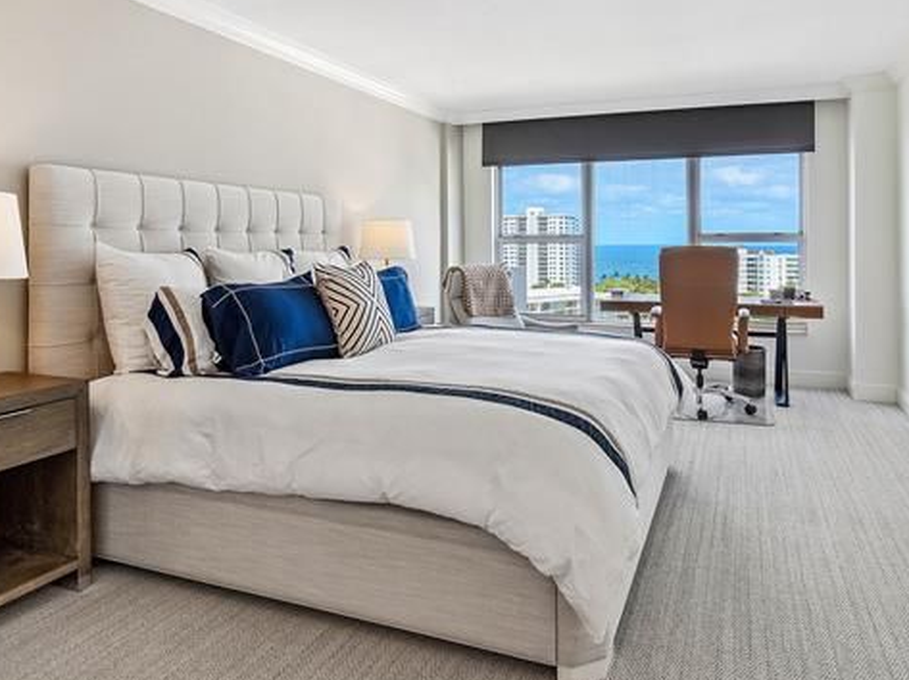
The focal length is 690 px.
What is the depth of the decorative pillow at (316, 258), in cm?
371.5
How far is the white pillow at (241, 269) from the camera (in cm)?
307.4
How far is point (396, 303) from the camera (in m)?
3.65
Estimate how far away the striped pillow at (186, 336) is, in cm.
252.7
